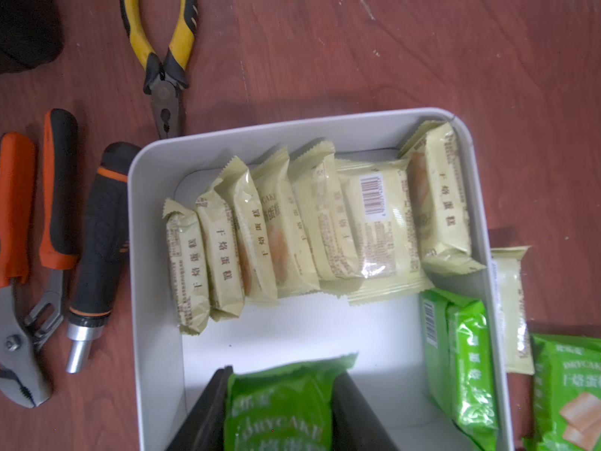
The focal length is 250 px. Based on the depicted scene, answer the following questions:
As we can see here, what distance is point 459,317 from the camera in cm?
14.0

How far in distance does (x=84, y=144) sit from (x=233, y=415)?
0.747ft

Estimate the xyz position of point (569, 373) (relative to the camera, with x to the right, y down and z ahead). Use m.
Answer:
(0.175, 0.090, 0.177)

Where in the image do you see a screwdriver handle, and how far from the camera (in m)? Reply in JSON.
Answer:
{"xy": [98, 241], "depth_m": 0.158}

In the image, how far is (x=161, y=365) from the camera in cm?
14.9

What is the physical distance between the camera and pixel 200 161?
0.170 metres

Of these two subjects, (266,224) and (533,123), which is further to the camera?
(533,123)

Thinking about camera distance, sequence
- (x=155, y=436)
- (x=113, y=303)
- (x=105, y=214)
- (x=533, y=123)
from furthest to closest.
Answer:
(x=533, y=123) > (x=113, y=303) > (x=105, y=214) > (x=155, y=436)

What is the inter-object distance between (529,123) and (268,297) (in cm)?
22.3

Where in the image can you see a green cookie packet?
(278, 410)

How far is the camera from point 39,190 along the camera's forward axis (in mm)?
189

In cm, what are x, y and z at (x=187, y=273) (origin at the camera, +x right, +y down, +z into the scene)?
(-6.7, 2.6, 14.4)

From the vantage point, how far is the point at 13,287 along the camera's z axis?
0.171 metres

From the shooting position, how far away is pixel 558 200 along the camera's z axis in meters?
0.195

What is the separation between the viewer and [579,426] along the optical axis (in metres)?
0.173

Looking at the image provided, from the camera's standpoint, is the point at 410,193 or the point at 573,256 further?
the point at 573,256

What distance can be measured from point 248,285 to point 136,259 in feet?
0.210

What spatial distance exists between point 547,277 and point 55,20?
0.419 m

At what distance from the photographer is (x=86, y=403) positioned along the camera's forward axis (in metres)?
0.177
